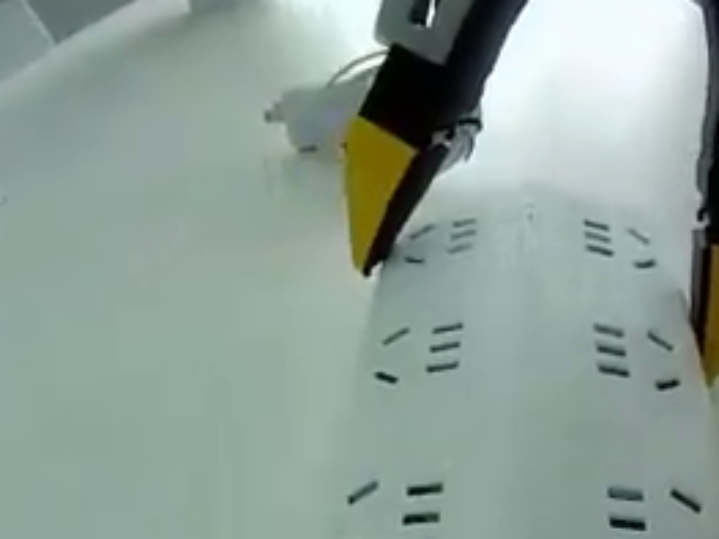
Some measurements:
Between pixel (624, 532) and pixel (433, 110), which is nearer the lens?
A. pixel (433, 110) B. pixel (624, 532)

B

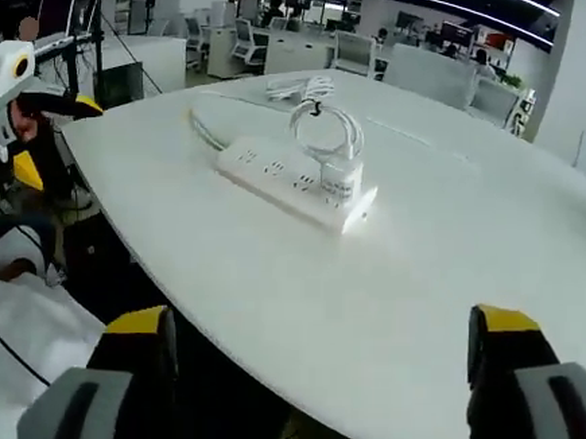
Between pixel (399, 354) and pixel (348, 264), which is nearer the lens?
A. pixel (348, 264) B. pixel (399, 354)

B

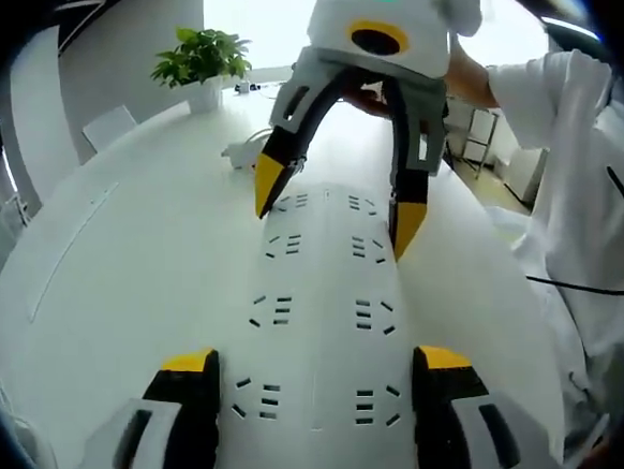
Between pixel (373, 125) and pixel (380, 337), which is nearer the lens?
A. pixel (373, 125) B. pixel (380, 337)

B

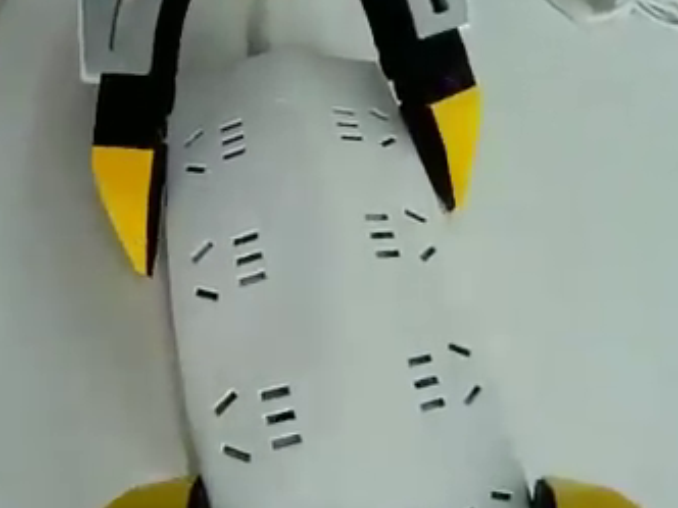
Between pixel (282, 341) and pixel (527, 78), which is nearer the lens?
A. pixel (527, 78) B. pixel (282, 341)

B

